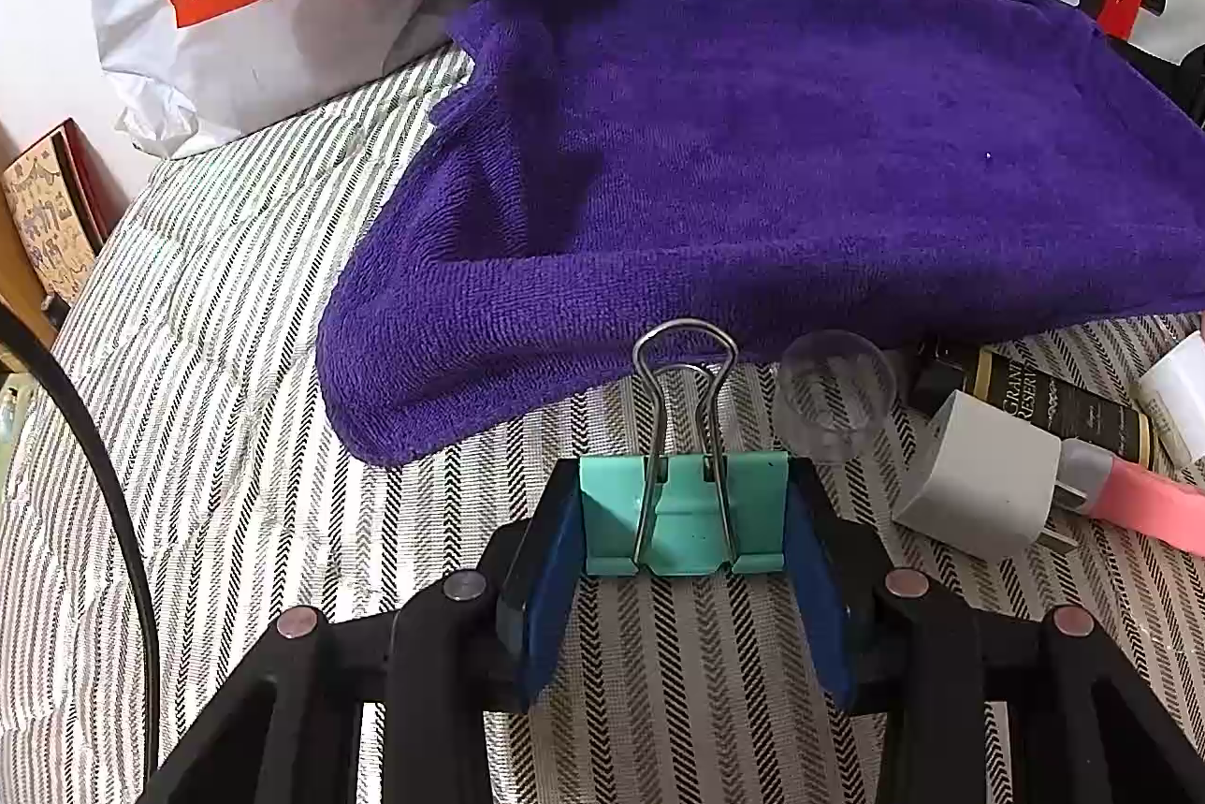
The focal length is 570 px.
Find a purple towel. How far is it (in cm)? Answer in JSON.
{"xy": [773, 154], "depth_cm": 19.6}
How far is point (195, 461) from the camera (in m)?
0.12
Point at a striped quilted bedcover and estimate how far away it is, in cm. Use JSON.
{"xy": [684, 754], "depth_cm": 8.9}
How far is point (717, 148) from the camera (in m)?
0.20
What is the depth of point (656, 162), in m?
0.19
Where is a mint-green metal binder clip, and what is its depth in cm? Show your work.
Location: (669, 514)
Endpoints: (683, 318), (683, 576)
Apparent size = 576 - 318 = 258 px
Real size ~ 5.4 cm
Depth = focal length * real size / apparent size = 570 * 5.4 / 258 = 11.9 cm
